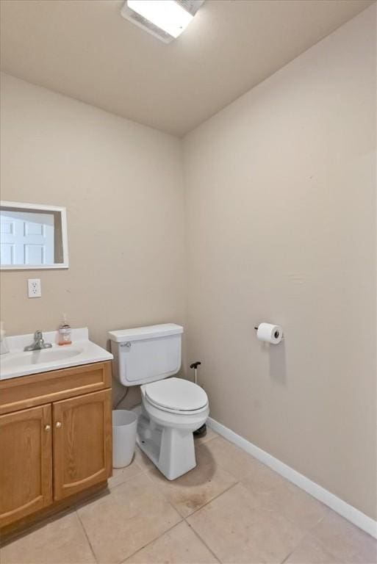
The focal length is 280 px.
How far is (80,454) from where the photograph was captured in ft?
4.67

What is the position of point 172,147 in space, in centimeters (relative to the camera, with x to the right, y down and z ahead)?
(-14, -115, 237)

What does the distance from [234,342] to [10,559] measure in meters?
1.55

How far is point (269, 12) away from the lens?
1.27 metres

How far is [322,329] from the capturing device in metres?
1.47

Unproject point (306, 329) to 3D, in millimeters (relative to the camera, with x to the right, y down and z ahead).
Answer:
(659, 264, 1533)

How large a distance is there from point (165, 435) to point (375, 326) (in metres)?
1.30

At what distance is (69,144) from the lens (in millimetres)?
1858

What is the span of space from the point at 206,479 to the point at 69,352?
1116 mm

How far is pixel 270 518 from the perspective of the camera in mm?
1375

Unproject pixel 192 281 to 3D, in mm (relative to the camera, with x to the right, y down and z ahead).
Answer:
(38, -3, 2363)

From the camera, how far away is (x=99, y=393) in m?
1.48

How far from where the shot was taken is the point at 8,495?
124 cm

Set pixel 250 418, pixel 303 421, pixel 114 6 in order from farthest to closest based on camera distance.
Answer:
pixel 250 418
pixel 303 421
pixel 114 6

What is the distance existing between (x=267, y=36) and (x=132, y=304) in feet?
5.96

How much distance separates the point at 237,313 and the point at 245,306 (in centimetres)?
10

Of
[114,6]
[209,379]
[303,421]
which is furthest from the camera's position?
[209,379]

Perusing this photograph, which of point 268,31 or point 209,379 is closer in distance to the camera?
point 268,31

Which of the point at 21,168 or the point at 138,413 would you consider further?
the point at 138,413

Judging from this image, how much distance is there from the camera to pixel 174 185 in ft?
7.80

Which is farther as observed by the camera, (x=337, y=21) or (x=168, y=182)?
(x=168, y=182)

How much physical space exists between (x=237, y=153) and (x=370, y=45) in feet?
2.76

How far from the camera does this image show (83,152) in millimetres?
1915
